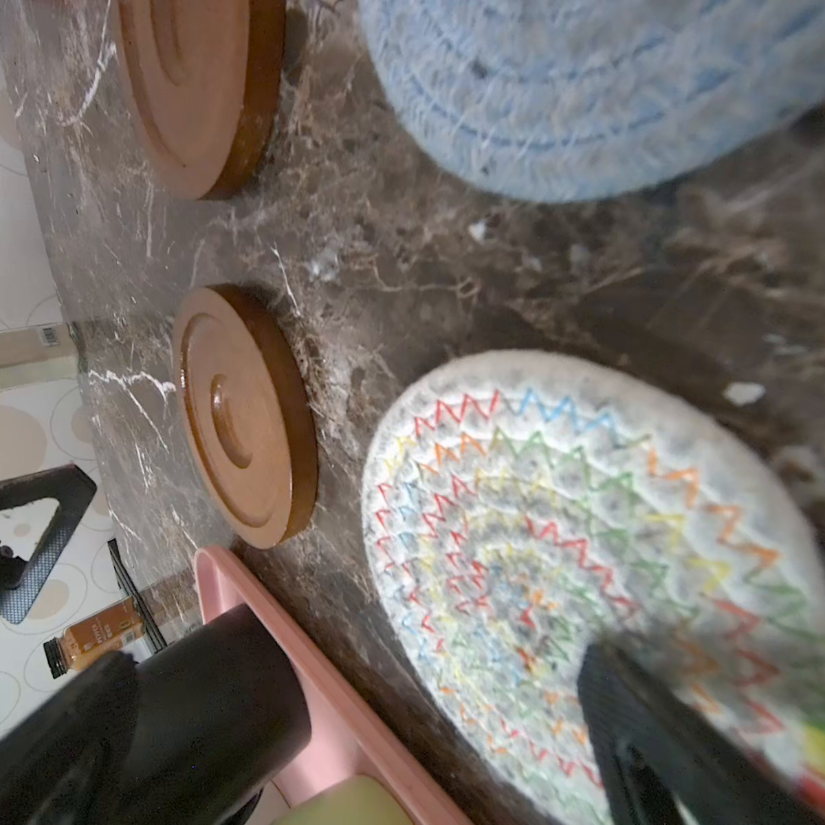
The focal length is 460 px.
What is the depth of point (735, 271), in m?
0.068
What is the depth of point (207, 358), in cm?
20.5
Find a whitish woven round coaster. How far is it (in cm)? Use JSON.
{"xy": [570, 513], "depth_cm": 8.8}
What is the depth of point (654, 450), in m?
0.075
